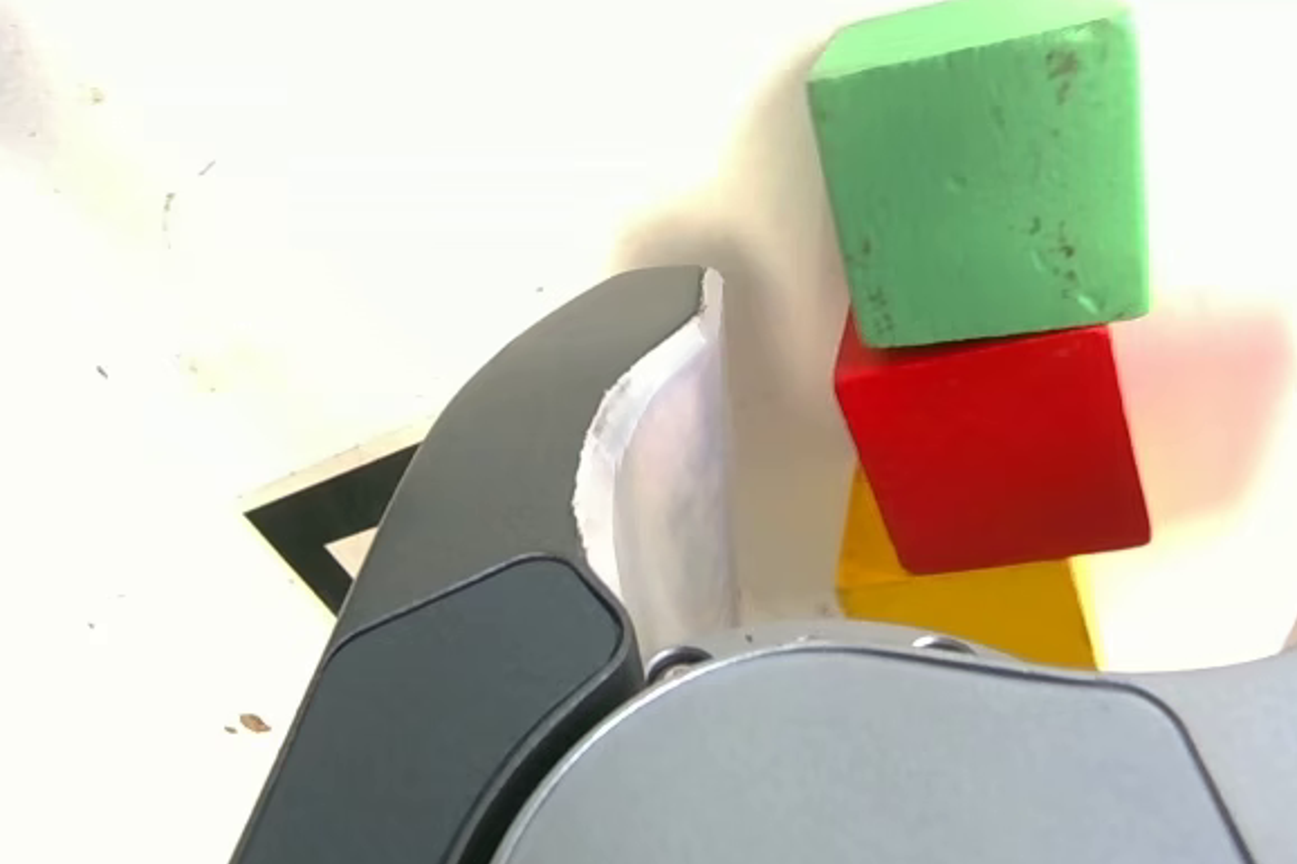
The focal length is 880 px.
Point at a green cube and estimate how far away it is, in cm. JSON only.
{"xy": [974, 120], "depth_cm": 11.0}
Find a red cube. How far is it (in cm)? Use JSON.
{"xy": [995, 445], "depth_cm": 13.1}
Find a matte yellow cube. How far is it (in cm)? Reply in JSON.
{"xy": [1024, 613], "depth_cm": 14.8}
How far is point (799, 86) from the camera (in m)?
0.152
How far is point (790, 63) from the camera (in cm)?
15.1
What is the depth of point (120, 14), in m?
0.177
